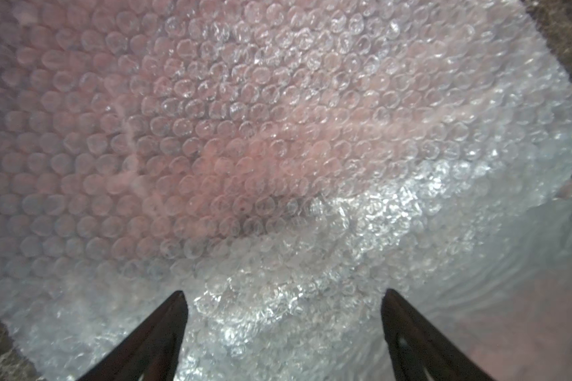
jaws-to-bubble wrap near column 245, row 119 translation (centimeters) = left by 2; up by 6; forward by 5
